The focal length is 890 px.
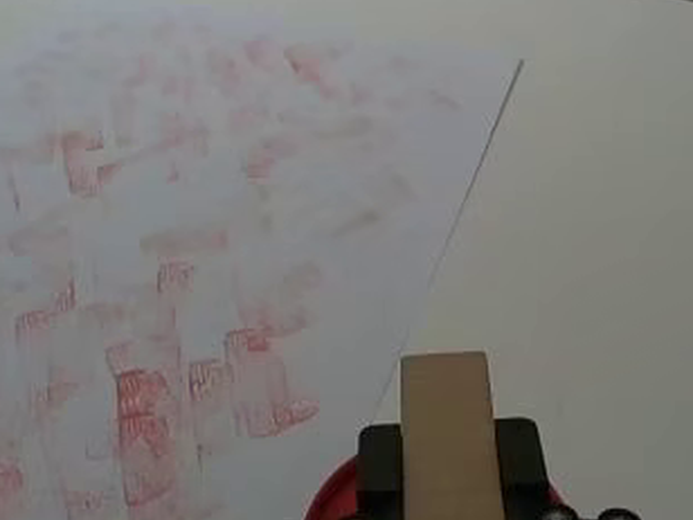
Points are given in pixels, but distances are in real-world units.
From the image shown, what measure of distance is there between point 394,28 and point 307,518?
239 mm

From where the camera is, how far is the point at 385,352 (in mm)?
263

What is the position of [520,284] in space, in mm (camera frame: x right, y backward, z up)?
(56, -280, -8)

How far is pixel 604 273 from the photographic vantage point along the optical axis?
0.282 m

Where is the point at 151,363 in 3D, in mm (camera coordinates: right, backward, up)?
(-56, -264, -30)

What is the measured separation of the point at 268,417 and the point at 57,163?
140 millimetres

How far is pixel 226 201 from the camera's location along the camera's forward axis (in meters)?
0.312

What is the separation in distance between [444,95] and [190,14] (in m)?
0.128

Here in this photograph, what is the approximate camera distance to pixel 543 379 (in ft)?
0.833

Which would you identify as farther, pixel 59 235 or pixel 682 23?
pixel 682 23

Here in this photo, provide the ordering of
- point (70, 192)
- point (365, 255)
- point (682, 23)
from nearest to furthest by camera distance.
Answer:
point (365, 255), point (70, 192), point (682, 23)

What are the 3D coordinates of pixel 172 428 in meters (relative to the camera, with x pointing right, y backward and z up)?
(-0.047, -0.248, -0.046)

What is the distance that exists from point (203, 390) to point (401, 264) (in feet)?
0.246

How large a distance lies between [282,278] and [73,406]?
0.073 meters

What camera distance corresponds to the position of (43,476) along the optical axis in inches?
9.36

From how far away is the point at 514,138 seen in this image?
1.083ft

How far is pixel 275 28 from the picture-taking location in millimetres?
391

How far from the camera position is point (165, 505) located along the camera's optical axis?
0.231m

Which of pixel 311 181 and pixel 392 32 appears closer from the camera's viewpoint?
pixel 311 181

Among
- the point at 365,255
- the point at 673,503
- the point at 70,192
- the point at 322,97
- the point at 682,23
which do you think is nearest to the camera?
the point at 673,503

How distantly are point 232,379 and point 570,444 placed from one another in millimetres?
96

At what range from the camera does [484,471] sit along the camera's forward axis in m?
0.158

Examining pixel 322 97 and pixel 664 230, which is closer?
pixel 664 230
